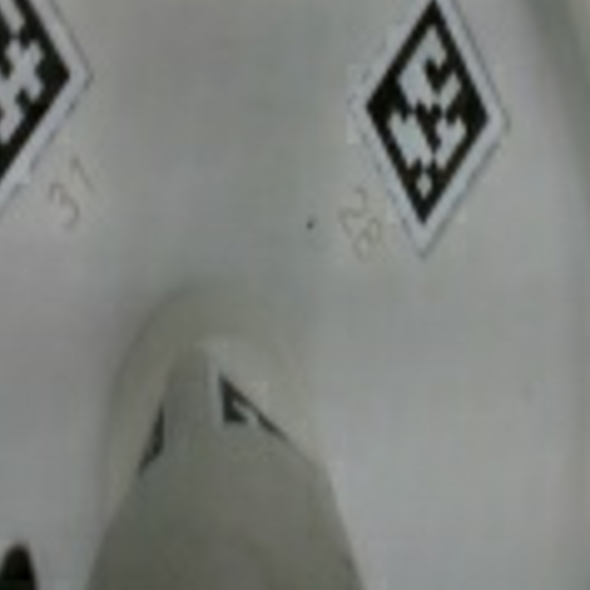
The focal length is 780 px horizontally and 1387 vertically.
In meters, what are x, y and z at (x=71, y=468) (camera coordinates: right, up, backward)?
(-0.046, -0.020, -0.166)

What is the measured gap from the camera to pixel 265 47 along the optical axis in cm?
16.1

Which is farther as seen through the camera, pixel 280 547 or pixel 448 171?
pixel 448 171

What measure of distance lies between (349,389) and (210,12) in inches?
2.16

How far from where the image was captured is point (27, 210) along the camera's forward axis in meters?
0.16

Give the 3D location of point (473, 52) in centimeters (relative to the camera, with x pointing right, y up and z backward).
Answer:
(3.9, 3.0, -16.7)

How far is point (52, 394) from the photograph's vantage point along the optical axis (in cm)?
16.3

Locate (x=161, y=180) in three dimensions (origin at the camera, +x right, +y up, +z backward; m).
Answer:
(-0.028, 0.013, -0.161)

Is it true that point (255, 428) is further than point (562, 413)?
No

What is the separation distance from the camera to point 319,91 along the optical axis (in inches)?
6.46

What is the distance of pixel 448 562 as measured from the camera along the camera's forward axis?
18.1cm

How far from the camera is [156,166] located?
6.34 inches

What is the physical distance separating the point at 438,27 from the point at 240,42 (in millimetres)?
43

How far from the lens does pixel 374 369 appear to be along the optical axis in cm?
17.3

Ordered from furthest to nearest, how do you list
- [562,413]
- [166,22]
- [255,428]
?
[562,413]
[166,22]
[255,428]

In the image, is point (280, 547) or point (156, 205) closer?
point (280, 547)

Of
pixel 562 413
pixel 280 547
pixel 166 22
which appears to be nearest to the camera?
pixel 280 547

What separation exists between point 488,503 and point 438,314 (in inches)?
1.11

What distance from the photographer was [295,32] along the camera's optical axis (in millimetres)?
162

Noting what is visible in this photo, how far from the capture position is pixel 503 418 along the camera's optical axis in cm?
17.8

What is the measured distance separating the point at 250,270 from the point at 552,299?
0.07 m

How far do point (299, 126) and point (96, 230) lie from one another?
43 mm

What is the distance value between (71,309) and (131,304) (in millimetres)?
12
